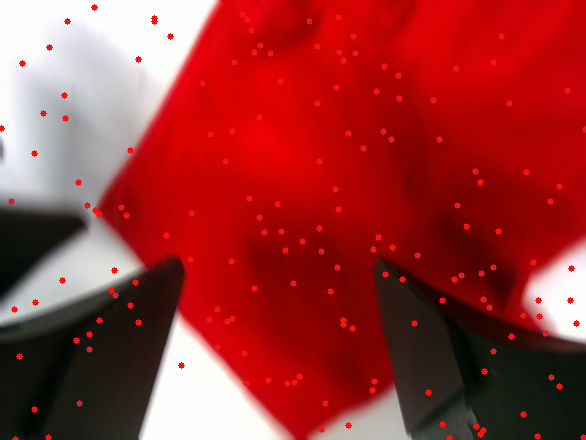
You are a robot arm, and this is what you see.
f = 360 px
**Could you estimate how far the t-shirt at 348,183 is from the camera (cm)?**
around 18.7 centimeters

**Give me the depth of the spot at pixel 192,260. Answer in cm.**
around 24.2 centimeters

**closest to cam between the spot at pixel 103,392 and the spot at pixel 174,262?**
the spot at pixel 103,392

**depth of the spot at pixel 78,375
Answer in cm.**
around 7.7 centimeters

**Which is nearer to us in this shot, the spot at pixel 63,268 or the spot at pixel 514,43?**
the spot at pixel 514,43

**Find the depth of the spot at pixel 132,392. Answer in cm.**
around 10.4 centimeters

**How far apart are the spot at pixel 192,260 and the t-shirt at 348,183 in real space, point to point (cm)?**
around 12.0 centimeters

